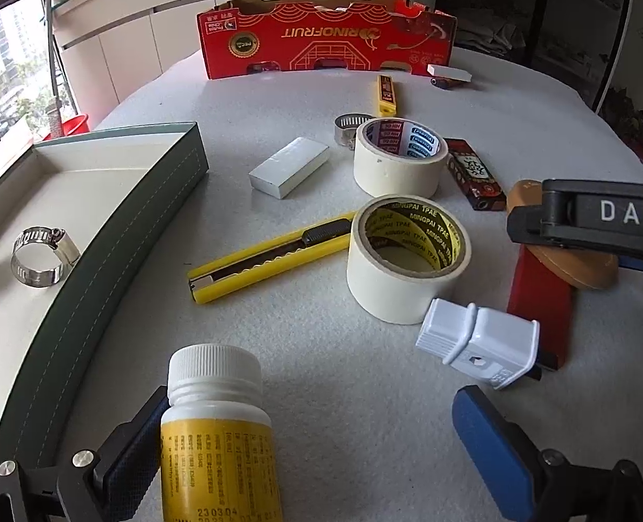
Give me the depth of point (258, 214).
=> It's roughly 16.8 cm from the lens.
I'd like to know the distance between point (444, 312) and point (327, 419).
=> Best guess: 5.6 cm.
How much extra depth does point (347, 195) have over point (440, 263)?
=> It's 3.8 cm deeper.
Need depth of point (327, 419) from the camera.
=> Close to 10.3 cm.
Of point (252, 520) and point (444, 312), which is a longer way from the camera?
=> Point (444, 312) is further.
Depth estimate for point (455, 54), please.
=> It's roughly 43.5 cm from the lens.
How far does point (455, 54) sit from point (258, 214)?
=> About 50.5 cm apart.
